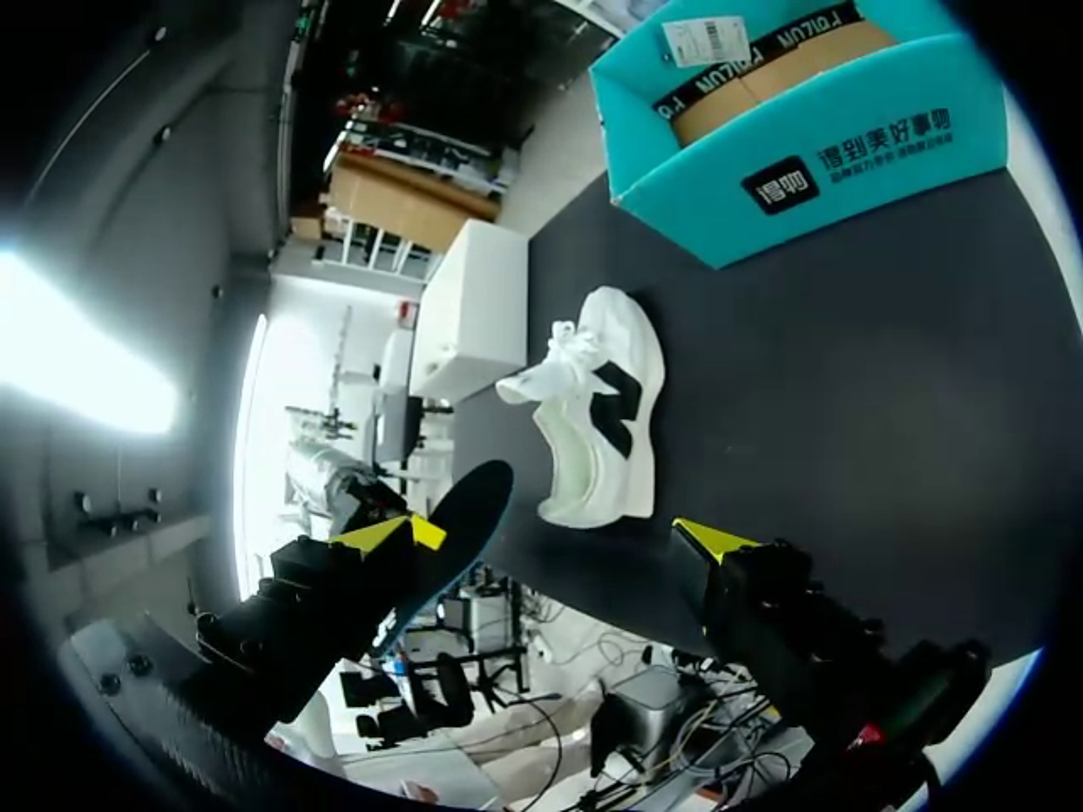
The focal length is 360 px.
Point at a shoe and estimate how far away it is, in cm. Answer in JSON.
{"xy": [599, 379], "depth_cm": 38.1}
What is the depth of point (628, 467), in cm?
36.6
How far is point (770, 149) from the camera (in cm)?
16.9
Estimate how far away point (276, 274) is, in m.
3.81
